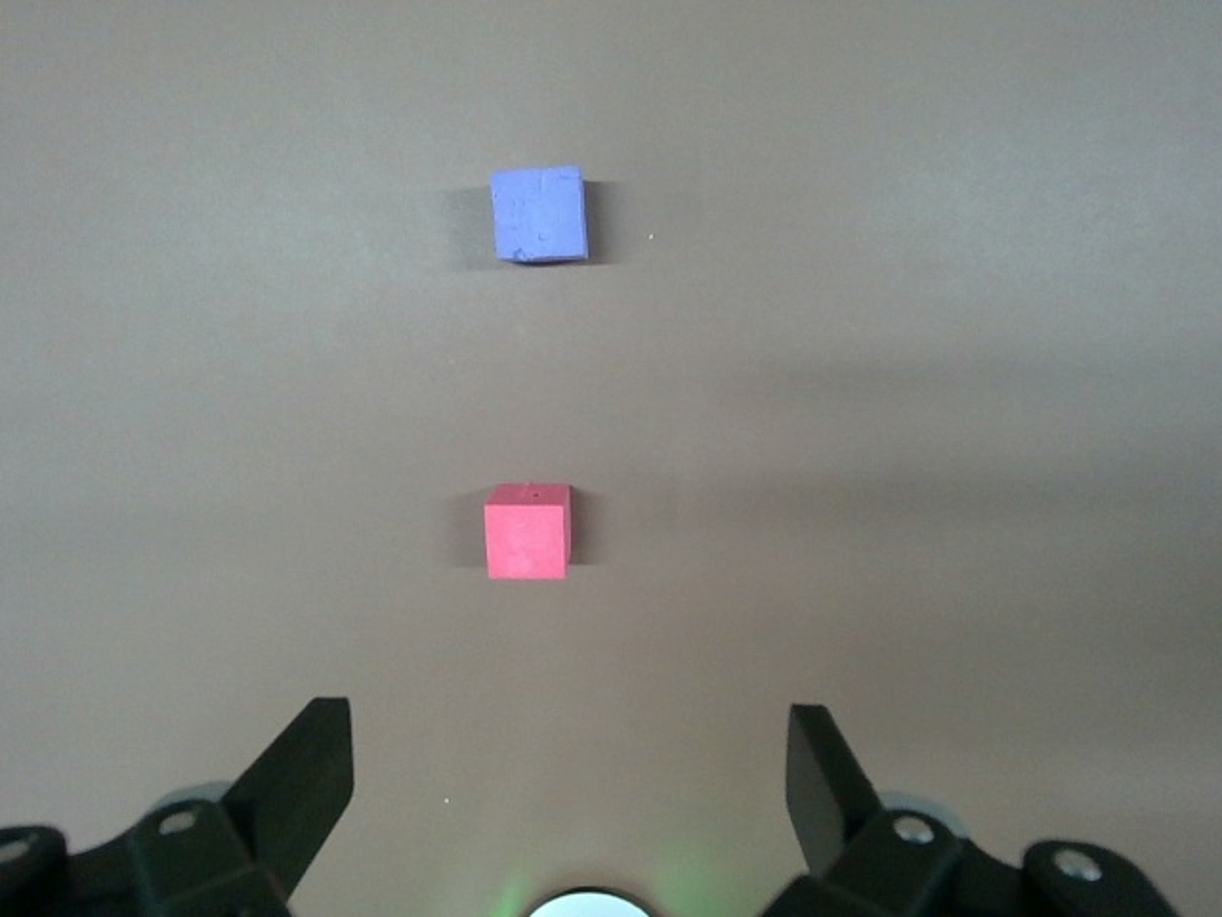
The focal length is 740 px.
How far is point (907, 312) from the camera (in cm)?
57.8
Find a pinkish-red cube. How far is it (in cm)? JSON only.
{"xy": [527, 532], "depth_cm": 56.0}
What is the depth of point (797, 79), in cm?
54.1
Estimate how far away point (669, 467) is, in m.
0.608
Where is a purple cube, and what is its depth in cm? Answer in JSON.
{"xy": [535, 214], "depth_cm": 50.8}
